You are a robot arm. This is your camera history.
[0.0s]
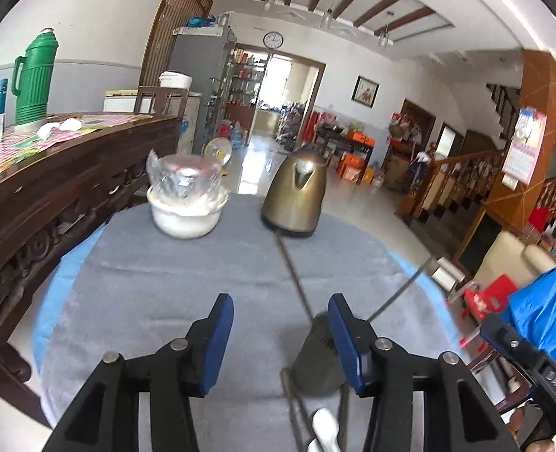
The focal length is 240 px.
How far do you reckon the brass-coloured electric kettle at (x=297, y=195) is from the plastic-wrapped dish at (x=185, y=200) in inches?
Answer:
Looks like 10 inches.
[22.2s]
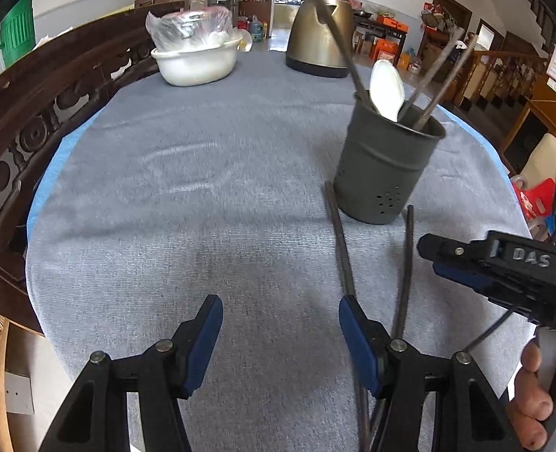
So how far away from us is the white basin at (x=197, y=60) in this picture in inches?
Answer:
Looks like 13 inches.
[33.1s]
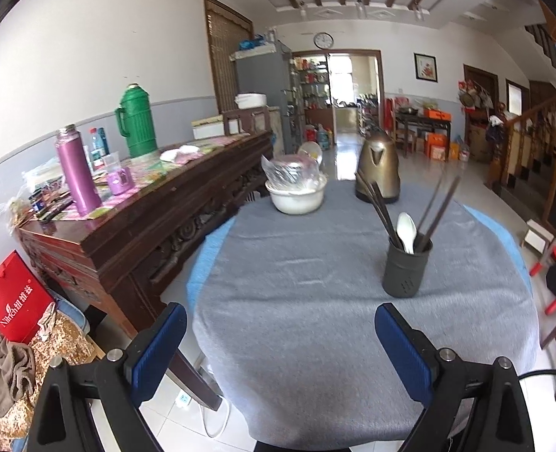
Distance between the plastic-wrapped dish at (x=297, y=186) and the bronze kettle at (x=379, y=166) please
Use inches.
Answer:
Around 10 inches, point to point.
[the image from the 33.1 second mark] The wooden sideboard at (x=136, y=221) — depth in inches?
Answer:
Approximately 16 inches.
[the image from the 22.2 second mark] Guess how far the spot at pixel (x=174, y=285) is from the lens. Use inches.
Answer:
Approximately 6 inches.
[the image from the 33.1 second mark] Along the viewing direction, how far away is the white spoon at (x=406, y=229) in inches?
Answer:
The camera is 15 inches from the white spoon at (x=406, y=229).
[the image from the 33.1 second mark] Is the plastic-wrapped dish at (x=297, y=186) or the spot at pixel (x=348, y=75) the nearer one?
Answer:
the plastic-wrapped dish at (x=297, y=186)
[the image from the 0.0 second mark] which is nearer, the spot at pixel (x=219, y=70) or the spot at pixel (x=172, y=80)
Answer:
Looks like the spot at pixel (x=172, y=80).
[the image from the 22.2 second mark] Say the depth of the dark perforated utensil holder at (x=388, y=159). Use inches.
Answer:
Looks like 6 inches.
